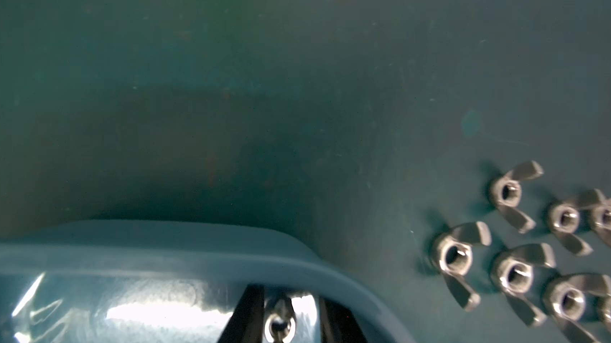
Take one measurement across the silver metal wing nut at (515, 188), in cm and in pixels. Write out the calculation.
True size ≈ 3.2 cm
Endpoints: (510, 223), (519, 164)
Size in pixels = √((519 - 510)² + (223 - 164)²) = 60 px
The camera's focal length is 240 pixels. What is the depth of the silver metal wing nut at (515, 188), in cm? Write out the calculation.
Depth = focal length × true size / size in pixels = 240 × 3.2 / 60 = 12.8 cm
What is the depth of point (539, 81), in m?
0.141
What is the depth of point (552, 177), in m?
0.142
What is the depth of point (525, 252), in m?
0.130
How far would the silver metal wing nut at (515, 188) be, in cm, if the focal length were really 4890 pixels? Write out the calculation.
Depth = focal length × true size / size in pixels = 4890 × 3.2 / 60 = 260.8 cm
